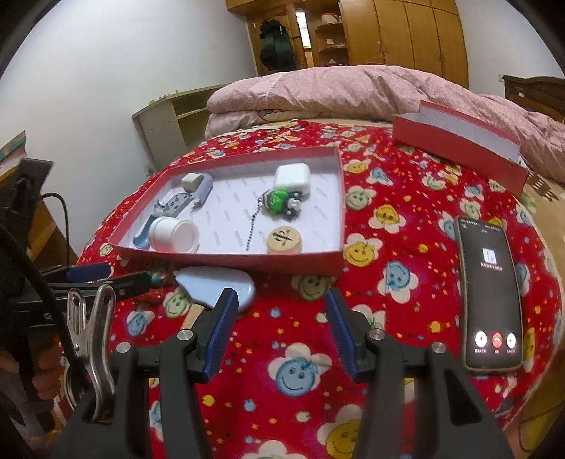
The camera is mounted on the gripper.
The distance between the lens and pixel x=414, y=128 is thirty centimetres.
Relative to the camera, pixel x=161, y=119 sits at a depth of one hundred thirteen centimetres.
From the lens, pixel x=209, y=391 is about twelve centimetres away.
